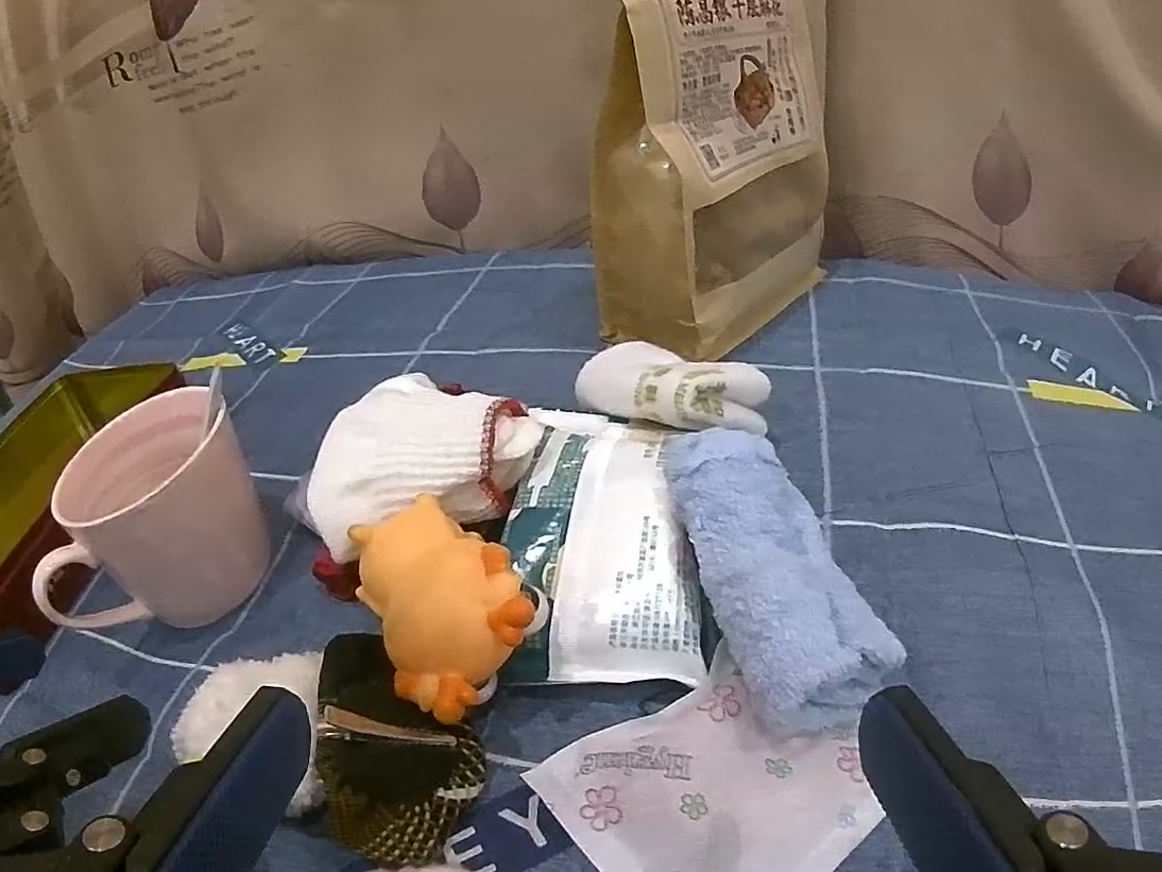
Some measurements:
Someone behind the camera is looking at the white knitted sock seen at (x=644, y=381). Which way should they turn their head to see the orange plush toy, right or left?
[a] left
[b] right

[a] left

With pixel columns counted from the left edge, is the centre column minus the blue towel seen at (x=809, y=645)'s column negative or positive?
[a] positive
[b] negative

[b] negative

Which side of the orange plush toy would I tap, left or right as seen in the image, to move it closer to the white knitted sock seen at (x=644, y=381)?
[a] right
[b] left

[b] left

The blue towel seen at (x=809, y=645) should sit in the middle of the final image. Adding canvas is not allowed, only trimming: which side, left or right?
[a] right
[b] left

[b] left

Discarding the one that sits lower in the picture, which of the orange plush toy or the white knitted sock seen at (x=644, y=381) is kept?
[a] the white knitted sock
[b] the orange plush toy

[a] the white knitted sock

